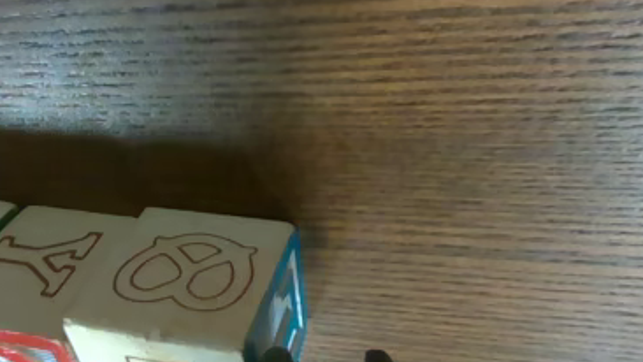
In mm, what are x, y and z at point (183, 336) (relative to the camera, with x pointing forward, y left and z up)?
(83, 20, -23)

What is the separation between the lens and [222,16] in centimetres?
8.5

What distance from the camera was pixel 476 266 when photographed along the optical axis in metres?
0.102

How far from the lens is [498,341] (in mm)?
112

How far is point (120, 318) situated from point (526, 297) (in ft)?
0.229

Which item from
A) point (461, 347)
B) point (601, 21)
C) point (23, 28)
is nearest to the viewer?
point (601, 21)

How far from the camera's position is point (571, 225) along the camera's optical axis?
0.092 metres

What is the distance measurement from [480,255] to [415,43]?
0.041m

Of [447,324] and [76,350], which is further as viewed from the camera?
[447,324]

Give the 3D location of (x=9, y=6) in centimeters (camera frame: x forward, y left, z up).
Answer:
(9.2, 5.1, 2.9)

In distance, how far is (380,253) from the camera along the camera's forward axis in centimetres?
10.6

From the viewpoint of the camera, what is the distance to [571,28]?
0.243 ft

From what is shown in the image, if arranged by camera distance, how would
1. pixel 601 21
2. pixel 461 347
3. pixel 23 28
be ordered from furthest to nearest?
pixel 461 347 → pixel 23 28 → pixel 601 21

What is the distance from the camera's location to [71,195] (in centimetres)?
11.6

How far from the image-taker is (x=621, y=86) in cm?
7.7

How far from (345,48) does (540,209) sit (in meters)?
0.041

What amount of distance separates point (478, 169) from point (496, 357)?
46 mm

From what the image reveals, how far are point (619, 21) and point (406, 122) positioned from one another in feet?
0.104

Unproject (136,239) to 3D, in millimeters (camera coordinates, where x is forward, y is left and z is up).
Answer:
(100, 32, -10)

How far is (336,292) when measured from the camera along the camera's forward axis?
0.375 ft

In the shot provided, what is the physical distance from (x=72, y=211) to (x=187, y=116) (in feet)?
0.121

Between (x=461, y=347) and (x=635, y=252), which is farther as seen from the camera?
(x=461, y=347)

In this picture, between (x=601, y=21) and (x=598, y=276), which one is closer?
(x=601, y=21)
